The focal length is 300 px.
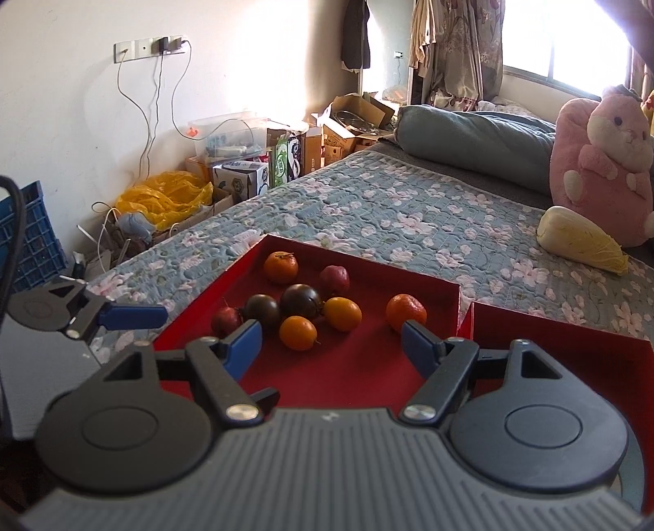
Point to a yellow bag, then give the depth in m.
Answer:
(163, 198), 1.041 m

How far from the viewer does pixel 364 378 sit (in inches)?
9.64

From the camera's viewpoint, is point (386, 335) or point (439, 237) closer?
point (386, 335)

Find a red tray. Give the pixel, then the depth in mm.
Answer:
[347,376], 246 mm

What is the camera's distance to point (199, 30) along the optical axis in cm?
100.5

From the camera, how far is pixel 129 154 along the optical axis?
39.40 inches

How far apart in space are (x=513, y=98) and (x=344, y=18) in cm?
138.7

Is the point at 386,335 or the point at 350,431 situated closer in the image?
the point at 350,431

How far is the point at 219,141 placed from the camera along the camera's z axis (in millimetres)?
1130

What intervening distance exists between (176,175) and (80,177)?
426mm

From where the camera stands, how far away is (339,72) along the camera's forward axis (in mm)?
1989

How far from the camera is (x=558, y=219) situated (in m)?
0.399

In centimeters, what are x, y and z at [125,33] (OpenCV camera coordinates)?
(-80.8, -85.3, 73.9)

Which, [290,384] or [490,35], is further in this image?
[490,35]

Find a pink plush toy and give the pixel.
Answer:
[601,163]

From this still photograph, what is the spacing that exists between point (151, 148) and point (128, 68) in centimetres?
37.8

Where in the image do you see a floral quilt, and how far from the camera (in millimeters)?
(408, 212), 508 millimeters

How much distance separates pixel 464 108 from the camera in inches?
71.89

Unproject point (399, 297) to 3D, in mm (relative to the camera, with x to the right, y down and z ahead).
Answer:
(64, 44, 283)

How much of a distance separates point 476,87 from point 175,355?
2.360 metres

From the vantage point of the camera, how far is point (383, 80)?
2.323 metres

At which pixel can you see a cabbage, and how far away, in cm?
[581,238], 37.7 cm
